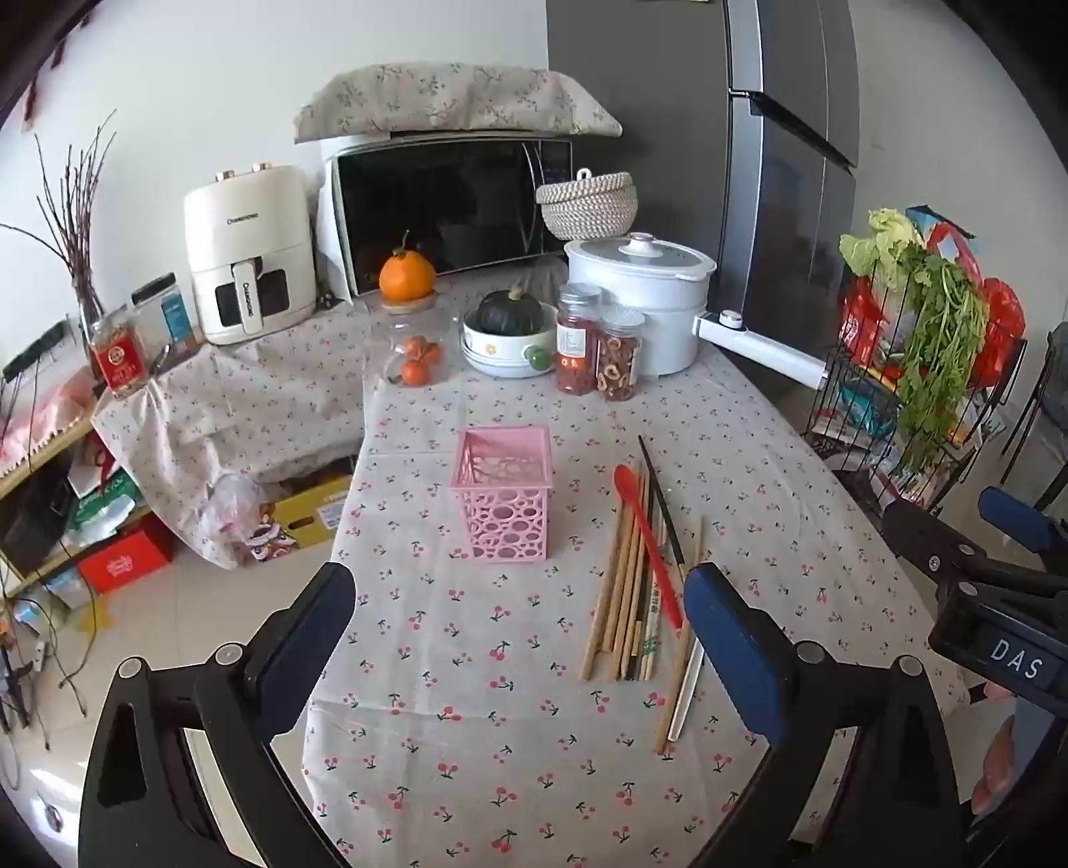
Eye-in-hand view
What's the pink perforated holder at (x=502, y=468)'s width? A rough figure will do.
About 7 centimetres, judging by the image.
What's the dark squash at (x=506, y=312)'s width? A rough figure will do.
About 10 centimetres, judging by the image.
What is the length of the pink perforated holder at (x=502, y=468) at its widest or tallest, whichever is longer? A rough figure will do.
I'd guess 12 centimetres.
